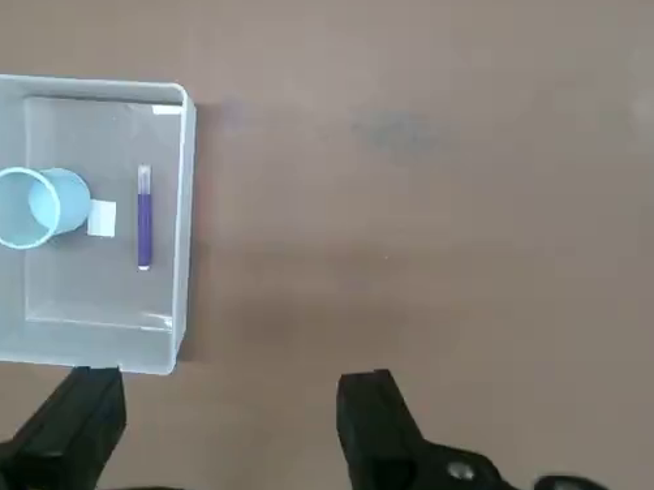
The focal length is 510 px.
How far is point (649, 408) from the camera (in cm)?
65.4
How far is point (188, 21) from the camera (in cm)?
61.5
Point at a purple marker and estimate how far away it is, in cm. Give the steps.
Location: (145, 223)
Edges: (145, 166), (145, 269)
Size in pixels = 269 - 166 = 103 px
Real size ≈ 13.2 cm
Depth = focal length * real size / size in pixels = 510 * 13.2 / 103 = 65.4 cm
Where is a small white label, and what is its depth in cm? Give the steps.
Location: (103, 218)
Edges: (101, 201), (101, 236)
Size in pixels = 236 - 201 = 35 px
Real size ≈ 4.6 cm
Depth = focal length * real size / size in pixels = 510 * 4.6 / 35 = 67.0 cm
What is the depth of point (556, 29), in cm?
59.8
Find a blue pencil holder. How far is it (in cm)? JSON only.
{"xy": [25, 206], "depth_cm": 63.9}
